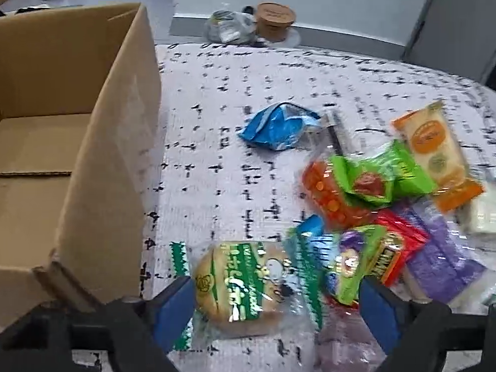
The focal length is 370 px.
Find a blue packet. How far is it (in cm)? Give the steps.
Pixel: (280, 125)
Edge pixels: (255, 144), (305, 108)
Size in pixels = √((305 − 255)² + (144 − 108)²) = 62 px
Real size ≈ 4.5 cm
Depth = focal length × real size ÷ size in pixels = 370 × 4.5 ÷ 62 = 26.9 cm
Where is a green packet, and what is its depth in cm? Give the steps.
Pixel: (385, 177)
Edge pixels: (377, 153), (390, 202)
Size in pixels = √((390 − 377)² + (202 − 153)²) = 51 px
Real size ≈ 3.1 cm
Depth = focal length × real size ÷ size in pixels = 370 × 3.1 ÷ 51 = 22.5 cm
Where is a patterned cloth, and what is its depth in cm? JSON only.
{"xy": [219, 188], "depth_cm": 25.3}
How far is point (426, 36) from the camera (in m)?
1.250
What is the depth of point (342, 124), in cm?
28.6
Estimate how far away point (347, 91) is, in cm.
33.5
